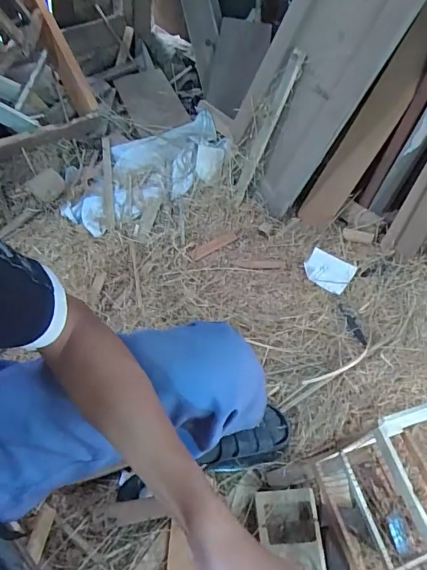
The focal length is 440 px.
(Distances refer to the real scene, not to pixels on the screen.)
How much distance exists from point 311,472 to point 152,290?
22.76 inches

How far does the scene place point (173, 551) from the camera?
31.27 inches

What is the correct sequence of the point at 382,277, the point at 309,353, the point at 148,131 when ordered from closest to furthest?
the point at 309,353, the point at 382,277, the point at 148,131

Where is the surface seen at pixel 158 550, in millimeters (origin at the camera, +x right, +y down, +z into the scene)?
(-101, 486, 801)

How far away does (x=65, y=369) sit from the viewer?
0.410 m

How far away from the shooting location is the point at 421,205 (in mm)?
1226

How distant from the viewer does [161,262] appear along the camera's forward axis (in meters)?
1.193

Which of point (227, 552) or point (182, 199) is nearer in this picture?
point (227, 552)

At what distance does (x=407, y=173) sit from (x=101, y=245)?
87.5 cm

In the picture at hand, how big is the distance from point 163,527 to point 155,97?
1.406 metres

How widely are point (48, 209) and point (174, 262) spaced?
386 mm

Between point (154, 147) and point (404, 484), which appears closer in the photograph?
point (404, 484)

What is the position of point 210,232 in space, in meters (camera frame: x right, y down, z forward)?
(-0.008, -0.154, 1.276)

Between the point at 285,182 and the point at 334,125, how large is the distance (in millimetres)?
229

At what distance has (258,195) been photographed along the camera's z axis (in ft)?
4.304

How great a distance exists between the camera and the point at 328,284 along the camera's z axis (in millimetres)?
1174

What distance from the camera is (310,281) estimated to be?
3.907 feet

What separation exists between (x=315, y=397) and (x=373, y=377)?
0.153m

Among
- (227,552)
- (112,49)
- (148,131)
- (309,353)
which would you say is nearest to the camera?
(227,552)

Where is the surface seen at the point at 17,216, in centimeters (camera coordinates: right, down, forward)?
(-53.3, -18.7, 119.1)

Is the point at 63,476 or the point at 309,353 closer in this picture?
the point at 63,476

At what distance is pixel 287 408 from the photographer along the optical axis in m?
0.985

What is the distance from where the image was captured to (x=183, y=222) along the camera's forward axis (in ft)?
4.194
